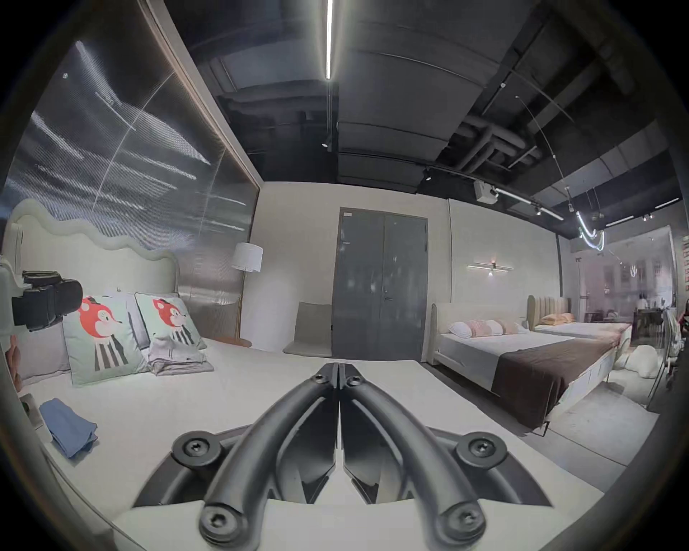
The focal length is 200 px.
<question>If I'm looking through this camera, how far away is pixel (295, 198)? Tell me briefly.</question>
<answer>It's roughly 10.0 feet from the lens.</answer>
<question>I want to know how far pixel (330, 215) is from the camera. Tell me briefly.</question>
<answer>That's 10.0 feet.</answer>
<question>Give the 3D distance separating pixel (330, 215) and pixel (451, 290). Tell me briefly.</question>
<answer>About 7.4 feet.</answer>
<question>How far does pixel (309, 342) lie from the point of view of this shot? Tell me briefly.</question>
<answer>Approximately 6.6 feet.</answer>
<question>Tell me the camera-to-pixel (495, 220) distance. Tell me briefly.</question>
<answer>Maybe 10.4 feet.</answer>
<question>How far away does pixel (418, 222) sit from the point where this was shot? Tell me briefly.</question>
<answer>It's roughly 10.2 feet from the lens.</answer>
